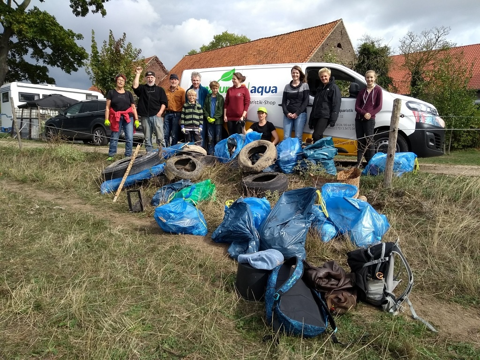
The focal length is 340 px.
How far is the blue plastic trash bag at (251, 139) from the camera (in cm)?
641.8
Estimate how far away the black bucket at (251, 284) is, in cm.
270.5
